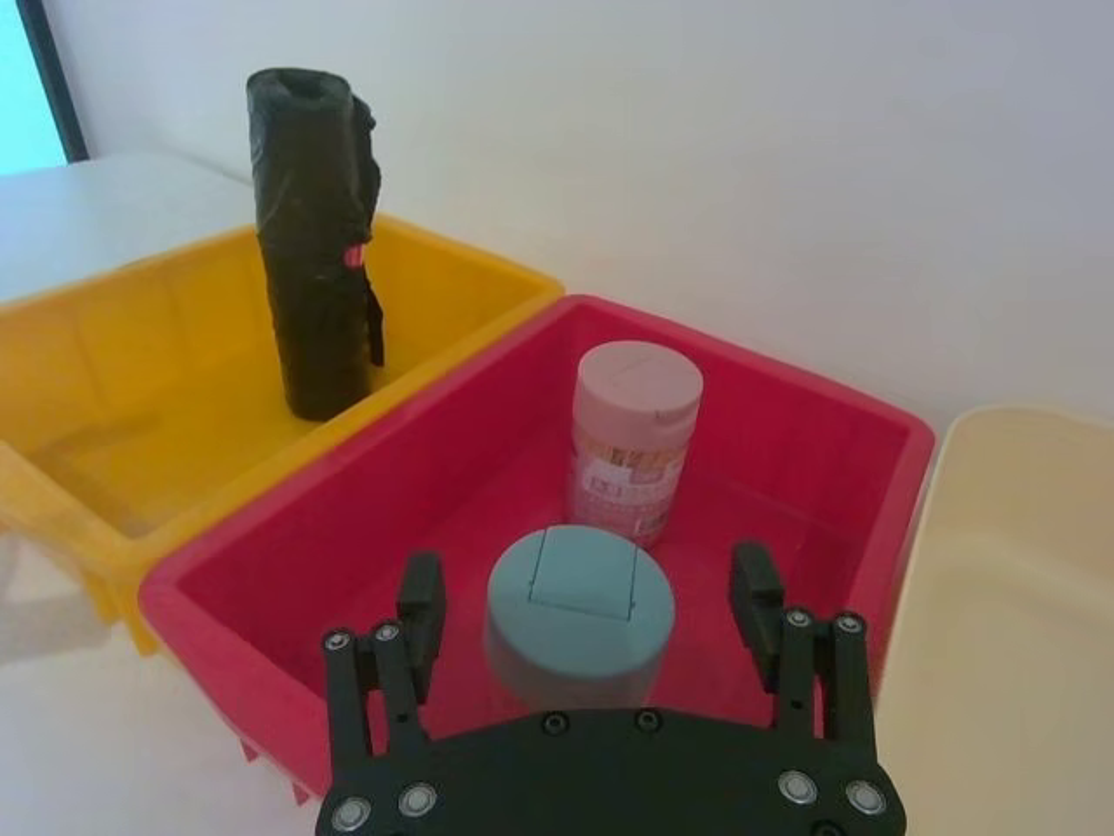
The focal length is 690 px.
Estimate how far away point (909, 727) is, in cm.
25.2
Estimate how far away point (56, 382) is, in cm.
31.5
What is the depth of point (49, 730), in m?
0.22
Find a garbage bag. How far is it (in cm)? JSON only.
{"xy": [315, 169], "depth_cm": 27.6}
